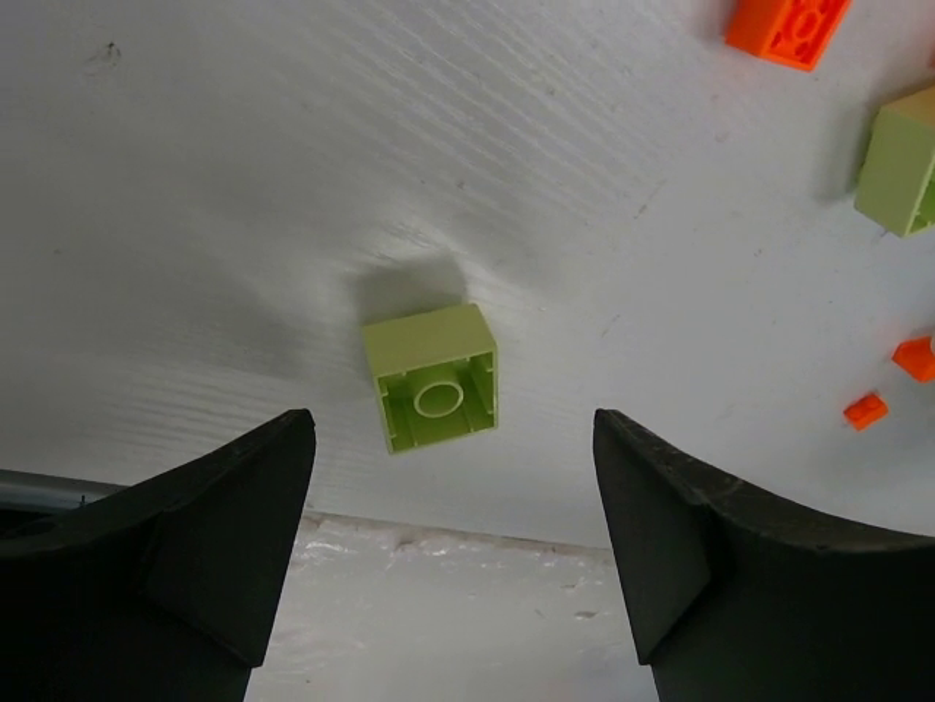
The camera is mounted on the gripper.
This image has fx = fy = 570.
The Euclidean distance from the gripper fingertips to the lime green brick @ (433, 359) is 2.0 centimetres.
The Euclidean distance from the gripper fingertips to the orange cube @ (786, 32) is 11.5 centimetres.
